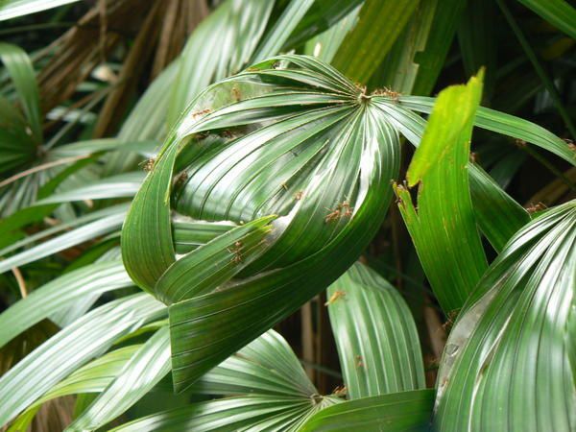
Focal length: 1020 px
For my lab report, what is the width of the yellow-green young leaf at (x=445, y=198)? Answer in a sentence.

My estimate is 3.2 cm.

what depth is the yellow-green young leaf at (x=445, y=198) at
Tell me briefly.

45.7 cm from the camera.

